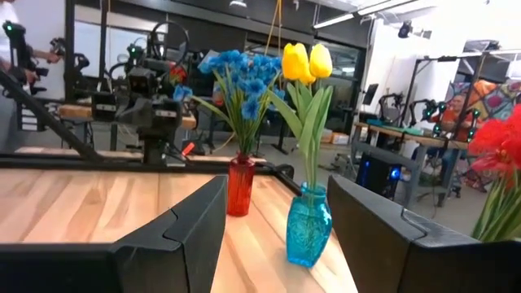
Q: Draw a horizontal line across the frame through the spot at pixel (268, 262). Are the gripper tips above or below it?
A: The gripper tips appear above the spot at pixel (268, 262) in the frame.
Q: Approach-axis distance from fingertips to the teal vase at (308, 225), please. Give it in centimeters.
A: That'd be 22.9 cm.
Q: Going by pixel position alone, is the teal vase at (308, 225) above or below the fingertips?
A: In the shot, the teal vase at (308, 225) is below the fingertips.
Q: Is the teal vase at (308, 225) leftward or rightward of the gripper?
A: The teal vase at (308, 225)? right.
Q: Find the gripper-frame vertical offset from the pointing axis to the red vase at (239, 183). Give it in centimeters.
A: You'd move 20.9 cm down.
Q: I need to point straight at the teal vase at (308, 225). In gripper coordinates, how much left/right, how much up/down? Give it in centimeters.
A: Move 6.2 cm right and 19.6 cm down.
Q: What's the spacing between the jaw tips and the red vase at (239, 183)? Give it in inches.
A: Close to 17.2 in.
